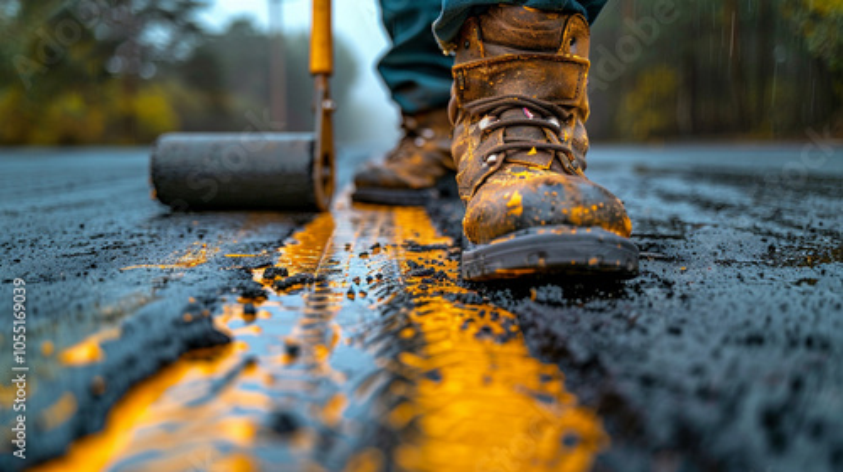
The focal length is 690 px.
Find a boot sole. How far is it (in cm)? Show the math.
Position in the image: (552, 255)
Endpoints: (462, 258), (638, 250)
Size in pixels = sqrt((638 - 462)^2 + (258 - 250)^2) = 176 px
Real size: about 10.5 cm
Depth = focal length * real size / size in pixels = 690 * 10.5 / 176 = 41.2 cm
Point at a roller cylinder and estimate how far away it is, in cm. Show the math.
Position in the image: (240, 172)
Endpoints: (150, 169), (332, 177)
Size in pixels = sqrt((332 - 150)^2 + (177 - 169)^2) = 182 px
Real size: about 19.3 cm
Depth = focal length * real size / size in pixels = 690 * 19.3 / 182 = 73.2 cm
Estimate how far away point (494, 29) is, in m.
0.52
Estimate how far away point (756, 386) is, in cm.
29.1
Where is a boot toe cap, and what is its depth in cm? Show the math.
Position in the image: (542, 206)
Endpoints: (466, 209), (622, 204)
Size in pixels = sqrt((622 - 466)^2 + (209 - 204)^2) = 156 px
Real size: about 10.0 cm
Depth = focal length * real size / size in pixels = 690 * 10.0 / 156 = 44.2 cm
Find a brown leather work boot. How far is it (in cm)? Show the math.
Position in the image: (530, 150)
Endpoints: (506, 9), (553, 272)
Size in pixels = sqrt((553 - 506)^2 + (272 - 9)^2) = 267 px
Real size: about 19.6 cm
Depth = focal length * real size / size in pixels = 690 * 19.6 / 267 = 50.7 cm
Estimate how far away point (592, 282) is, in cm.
43.2
